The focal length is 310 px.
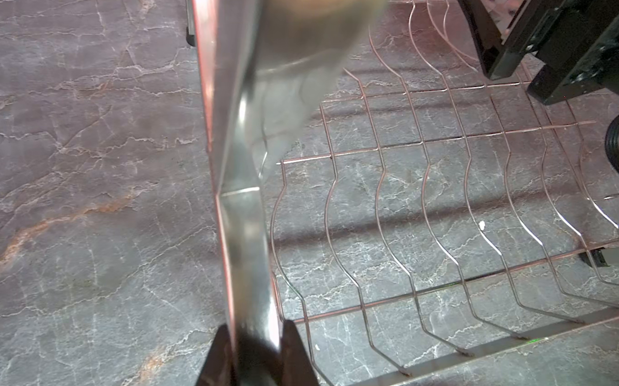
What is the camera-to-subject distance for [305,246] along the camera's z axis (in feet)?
0.780

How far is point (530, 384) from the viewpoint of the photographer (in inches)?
10.80

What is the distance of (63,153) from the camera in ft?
0.627

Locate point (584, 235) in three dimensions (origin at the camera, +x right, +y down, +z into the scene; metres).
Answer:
(0.239, 0.033, 0.328)

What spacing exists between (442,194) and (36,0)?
1.215 feet

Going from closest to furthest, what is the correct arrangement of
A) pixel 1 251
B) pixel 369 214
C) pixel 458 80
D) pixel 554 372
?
pixel 1 251
pixel 369 214
pixel 554 372
pixel 458 80

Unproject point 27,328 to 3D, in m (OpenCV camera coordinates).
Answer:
(-0.171, 0.078, 0.167)

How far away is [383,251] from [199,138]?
165 mm

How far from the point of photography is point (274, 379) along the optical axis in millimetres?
80

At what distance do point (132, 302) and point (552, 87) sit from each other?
0.278 metres

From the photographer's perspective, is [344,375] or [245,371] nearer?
[245,371]

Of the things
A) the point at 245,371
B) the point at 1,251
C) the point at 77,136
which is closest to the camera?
the point at 245,371

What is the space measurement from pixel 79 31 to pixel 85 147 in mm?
95

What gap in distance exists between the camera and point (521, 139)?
0.332m

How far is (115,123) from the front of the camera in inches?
8.17

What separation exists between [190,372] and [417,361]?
0.159 m

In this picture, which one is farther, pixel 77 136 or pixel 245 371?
pixel 77 136

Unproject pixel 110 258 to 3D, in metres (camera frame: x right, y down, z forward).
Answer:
(-0.133, 0.041, 0.190)

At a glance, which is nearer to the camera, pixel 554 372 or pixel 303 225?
pixel 303 225

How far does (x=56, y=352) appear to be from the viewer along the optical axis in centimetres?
17.1

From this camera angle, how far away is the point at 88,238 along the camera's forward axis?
187mm

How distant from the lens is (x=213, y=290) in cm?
20.9

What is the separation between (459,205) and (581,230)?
12.1cm
